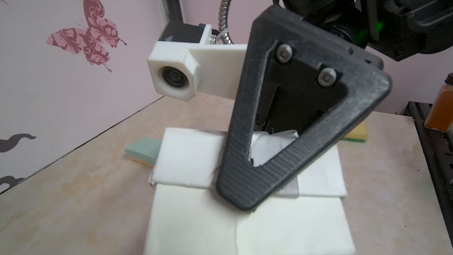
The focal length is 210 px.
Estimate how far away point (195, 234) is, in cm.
6.7
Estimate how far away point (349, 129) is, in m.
0.082
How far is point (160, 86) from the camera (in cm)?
15.4
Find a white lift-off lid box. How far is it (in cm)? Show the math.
Pixel: (213, 245)
Endpoints: (152, 205), (348, 225)
Span in the image = √((348 - 152)² + (225 - 205)²) = 197 px
Physical span ≈ 6.7 cm
Depth = focal length · physical span / span in the image = 210 · 6.7 / 197 = 7.1 cm
